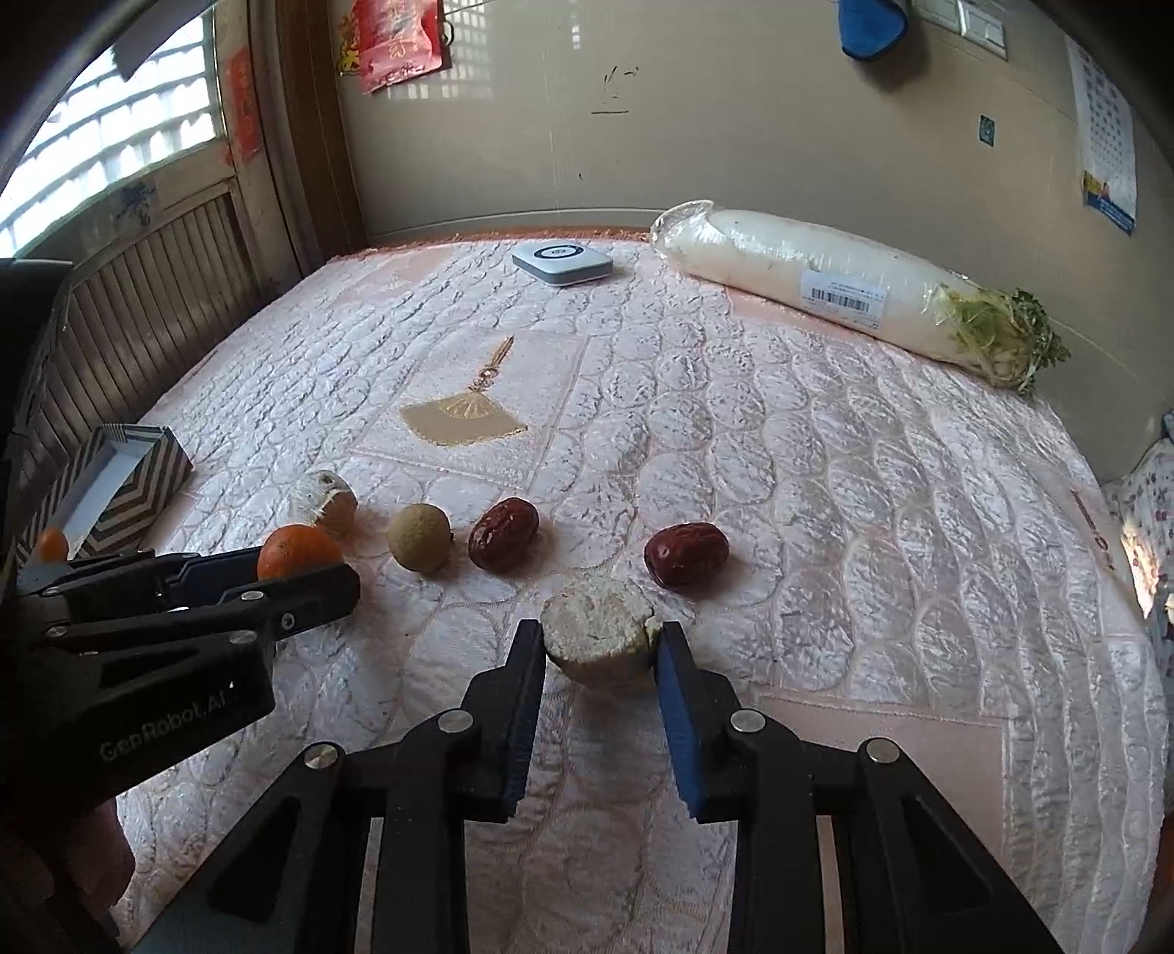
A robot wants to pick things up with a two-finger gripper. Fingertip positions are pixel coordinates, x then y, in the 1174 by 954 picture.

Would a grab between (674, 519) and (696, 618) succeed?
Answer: Yes

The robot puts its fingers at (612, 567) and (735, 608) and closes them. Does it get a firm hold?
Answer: No

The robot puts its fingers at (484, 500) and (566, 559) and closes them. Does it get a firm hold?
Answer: Yes

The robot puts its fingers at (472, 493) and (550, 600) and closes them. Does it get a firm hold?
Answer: Yes

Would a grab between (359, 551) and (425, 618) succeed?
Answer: No

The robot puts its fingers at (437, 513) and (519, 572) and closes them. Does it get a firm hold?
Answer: No

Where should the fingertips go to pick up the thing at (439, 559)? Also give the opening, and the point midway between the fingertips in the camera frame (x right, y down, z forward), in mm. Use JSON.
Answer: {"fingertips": [[400, 597], [443, 503]], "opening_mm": 43, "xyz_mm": [-62, 9, 159]}

